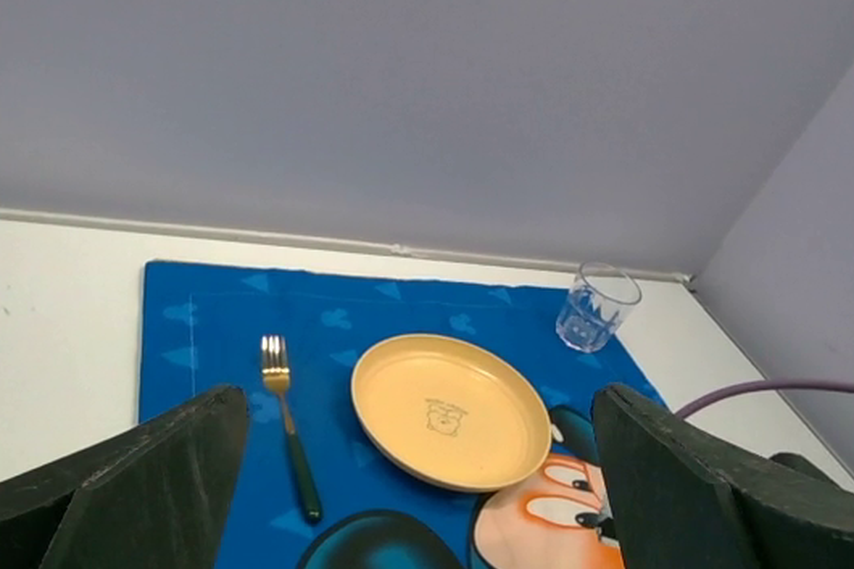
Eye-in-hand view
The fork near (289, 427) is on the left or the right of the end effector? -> left
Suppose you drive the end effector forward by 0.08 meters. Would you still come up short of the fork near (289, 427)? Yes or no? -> yes
